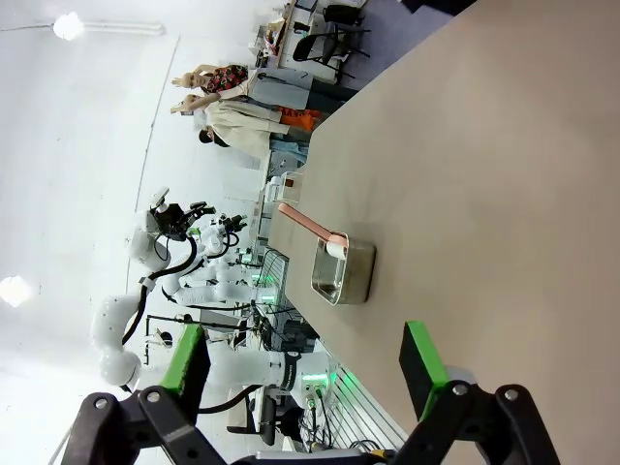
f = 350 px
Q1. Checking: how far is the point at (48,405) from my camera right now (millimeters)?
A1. The point at (48,405) sits about 2848 mm away.

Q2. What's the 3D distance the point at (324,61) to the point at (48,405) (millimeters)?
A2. I get 4774 mm.

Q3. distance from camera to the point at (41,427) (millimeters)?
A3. 2460 mm from the camera.

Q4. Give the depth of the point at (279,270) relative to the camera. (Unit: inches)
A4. The point at (279,270) sits about 95.3 in away.

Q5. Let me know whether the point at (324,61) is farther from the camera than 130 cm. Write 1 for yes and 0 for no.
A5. 1

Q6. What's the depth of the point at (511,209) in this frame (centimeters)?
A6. I'd estimate 30.8 cm.

